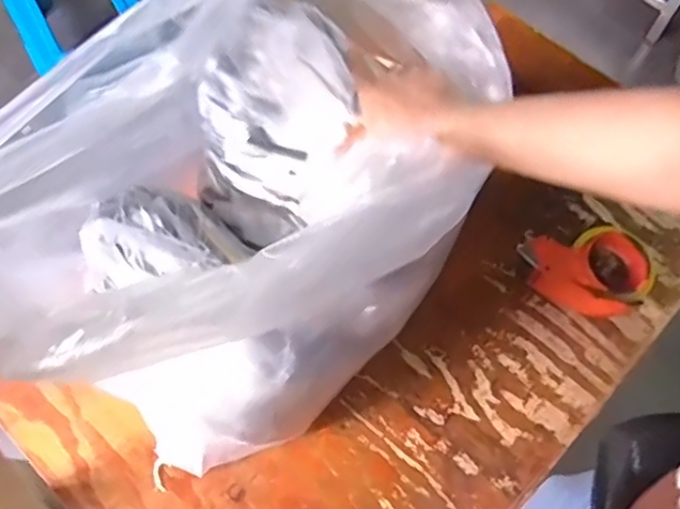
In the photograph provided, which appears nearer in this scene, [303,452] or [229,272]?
[229,272]

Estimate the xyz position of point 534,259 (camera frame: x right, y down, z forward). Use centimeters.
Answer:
(24.0, 0.6, 78.4)

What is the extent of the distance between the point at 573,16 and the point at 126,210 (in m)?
1.621

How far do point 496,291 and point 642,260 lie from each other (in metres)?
0.179

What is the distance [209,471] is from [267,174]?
363mm

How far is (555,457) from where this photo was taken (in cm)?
74.5

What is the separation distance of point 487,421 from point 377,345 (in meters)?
0.224

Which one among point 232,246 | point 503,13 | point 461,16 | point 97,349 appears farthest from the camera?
point 503,13

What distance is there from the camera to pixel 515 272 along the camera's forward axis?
2.674 feet

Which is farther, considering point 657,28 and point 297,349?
point 657,28

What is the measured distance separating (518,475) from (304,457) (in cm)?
24.9

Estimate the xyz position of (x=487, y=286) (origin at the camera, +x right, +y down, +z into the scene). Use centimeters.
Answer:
(18.8, 4.0, 81.1)

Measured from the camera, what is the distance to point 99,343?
0.358m

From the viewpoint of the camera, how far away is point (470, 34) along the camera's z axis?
48.1 centimetres

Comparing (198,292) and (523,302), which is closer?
(198,292)

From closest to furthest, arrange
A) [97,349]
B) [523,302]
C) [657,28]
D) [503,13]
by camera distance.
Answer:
[97,349] < [523,302] < [503,13] < [657,28]

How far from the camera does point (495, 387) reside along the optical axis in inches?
30.53

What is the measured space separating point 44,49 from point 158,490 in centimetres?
118.3

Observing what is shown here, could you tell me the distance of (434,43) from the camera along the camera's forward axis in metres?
0.523

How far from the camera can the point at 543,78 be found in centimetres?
96.0

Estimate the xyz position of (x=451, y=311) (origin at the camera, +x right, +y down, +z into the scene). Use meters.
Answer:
(0.142, 0.073, 0.808)

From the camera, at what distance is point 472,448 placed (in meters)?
0.748

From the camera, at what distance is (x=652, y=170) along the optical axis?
0.383 m
